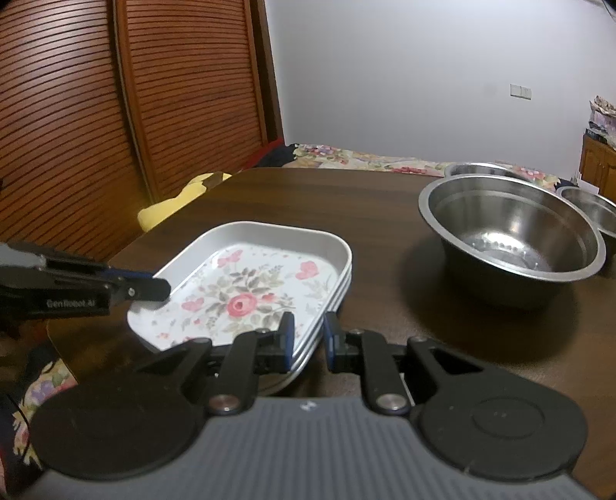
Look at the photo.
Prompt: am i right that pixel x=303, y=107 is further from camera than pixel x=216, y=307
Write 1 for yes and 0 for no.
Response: 1

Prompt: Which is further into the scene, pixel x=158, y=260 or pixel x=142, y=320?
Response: pixel x=158, y=260

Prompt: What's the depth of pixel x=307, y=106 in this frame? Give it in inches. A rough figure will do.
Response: 85 in

